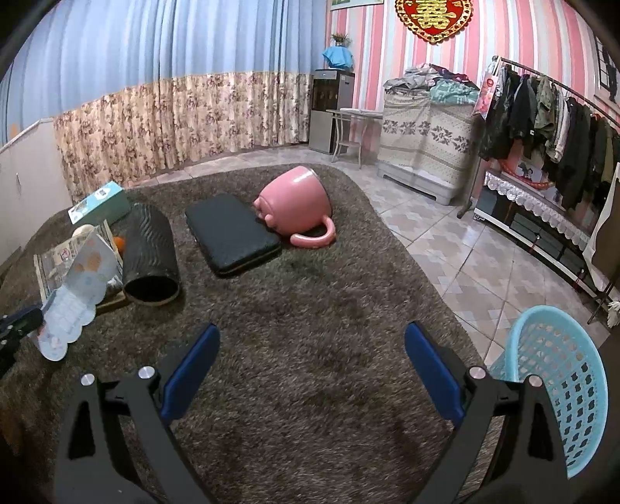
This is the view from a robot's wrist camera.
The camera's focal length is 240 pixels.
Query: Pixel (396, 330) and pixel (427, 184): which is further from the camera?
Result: pixel (427, 184)
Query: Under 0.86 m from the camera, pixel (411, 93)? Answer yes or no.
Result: no
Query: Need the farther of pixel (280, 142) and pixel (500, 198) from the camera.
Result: pixel (280, 142)
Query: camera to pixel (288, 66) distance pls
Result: 2.04 m
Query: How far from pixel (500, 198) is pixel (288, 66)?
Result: 2.46 m
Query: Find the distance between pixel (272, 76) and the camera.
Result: 2.03 m
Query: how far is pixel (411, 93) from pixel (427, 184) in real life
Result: 0.75 m
